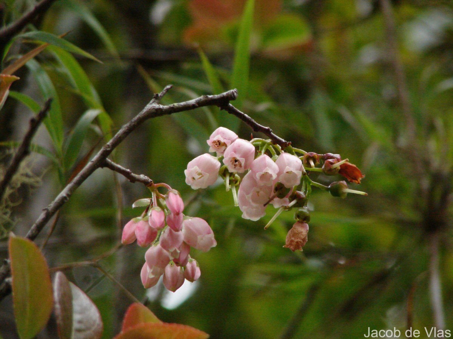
1. Which of the narrow leaf seen at (58, 42) and the thin twig seen at (255, 125) is at the greater distance from the camera? Tell me briefly.
The narrow leaf is deeper.
2. Longest side of the thin twig seen at (255, 125) — how long? A rough figure will do. Tell me briefly.
It comes to about 0.02 metres.
3. In the real world, how wide is the pink flower cluster seen at (167, 239)? A rough figure will do. Tell me briefly.
Probably around 0.02 metres.
4. What's the camera depth reading for the pink flower cluster seen at (167, 239)? A rough figure will do. Tell me briefly.
Roughly 0.16 metres from the viewpoint.
